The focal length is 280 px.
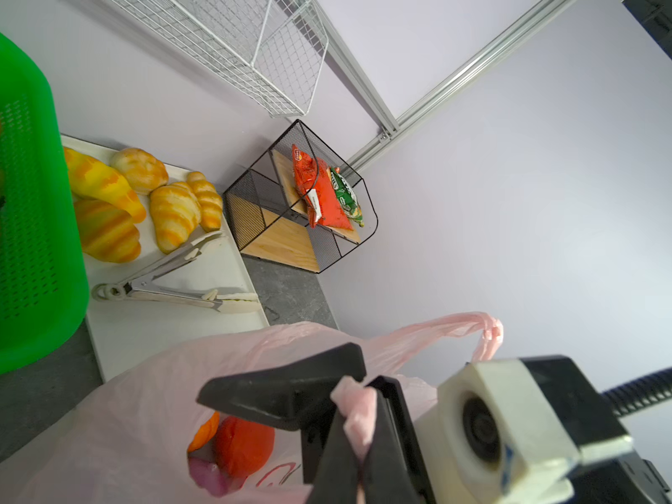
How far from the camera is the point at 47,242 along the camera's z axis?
296 millimetres

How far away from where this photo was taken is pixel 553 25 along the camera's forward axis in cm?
65.7

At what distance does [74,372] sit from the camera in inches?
12.92

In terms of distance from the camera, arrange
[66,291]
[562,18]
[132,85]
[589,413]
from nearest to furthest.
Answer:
[589,413] < [66,291] < [132,85] < [562,18]

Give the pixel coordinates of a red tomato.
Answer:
(242,445)

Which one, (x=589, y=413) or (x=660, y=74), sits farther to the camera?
(x=660, y=74)

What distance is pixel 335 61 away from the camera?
529 millimetres

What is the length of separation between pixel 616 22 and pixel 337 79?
2.152 ft

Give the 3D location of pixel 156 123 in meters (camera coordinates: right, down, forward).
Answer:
(-0.316, -0.212, 0.519)

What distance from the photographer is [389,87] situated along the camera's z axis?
678mm

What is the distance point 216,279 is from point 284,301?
0.174 m

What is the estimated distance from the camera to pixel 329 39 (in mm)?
493

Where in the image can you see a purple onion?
[208, 476]

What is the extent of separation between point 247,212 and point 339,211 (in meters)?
0.199

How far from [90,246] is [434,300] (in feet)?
2.273

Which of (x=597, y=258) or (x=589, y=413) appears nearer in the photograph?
(x=589, y=413)

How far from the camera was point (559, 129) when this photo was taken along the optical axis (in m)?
0.637

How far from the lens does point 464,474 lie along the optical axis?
90 millimetres

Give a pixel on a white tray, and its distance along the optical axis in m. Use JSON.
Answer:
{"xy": [173, 322], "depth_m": 0.433}

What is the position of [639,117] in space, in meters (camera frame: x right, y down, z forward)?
(0.664, -0.274, 0.570)
